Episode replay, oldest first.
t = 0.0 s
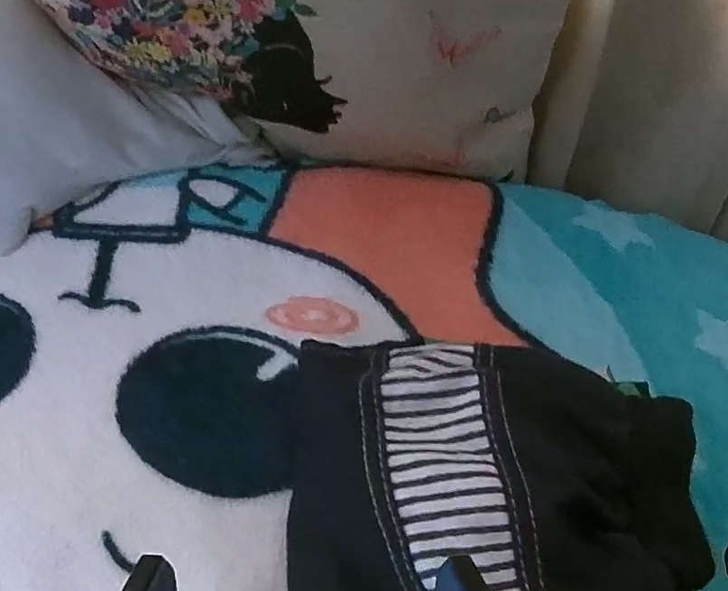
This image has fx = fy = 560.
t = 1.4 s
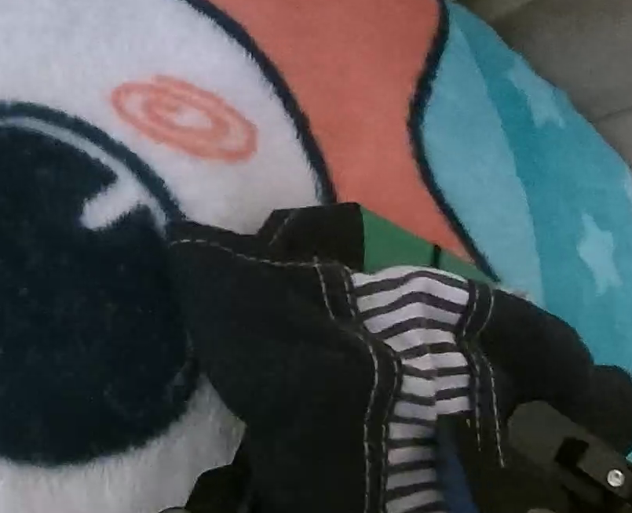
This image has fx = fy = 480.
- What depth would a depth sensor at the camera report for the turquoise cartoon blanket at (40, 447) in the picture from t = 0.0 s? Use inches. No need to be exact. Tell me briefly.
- Somewhere near 9 inches.
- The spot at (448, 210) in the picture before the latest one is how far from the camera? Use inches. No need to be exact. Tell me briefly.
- Roughly 13 inches.
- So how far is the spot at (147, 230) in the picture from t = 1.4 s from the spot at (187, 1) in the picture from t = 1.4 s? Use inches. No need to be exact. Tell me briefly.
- About 3 inches, straight-line.
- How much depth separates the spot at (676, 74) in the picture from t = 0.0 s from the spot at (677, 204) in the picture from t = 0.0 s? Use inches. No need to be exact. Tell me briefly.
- 3 inches, approximately.
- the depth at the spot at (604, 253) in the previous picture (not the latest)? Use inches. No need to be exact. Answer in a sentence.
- It's 13 inches away.
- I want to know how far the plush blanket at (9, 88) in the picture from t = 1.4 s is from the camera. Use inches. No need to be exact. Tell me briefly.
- Around 4 inches.
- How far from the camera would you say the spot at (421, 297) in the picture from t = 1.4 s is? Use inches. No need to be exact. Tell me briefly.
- 5 inches from the camera.
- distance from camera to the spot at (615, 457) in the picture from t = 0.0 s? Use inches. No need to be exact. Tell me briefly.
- 7 inches or so.
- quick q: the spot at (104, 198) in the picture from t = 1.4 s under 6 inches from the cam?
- Yes
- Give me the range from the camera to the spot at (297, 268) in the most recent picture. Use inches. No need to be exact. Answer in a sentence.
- It's about 4 inches away.
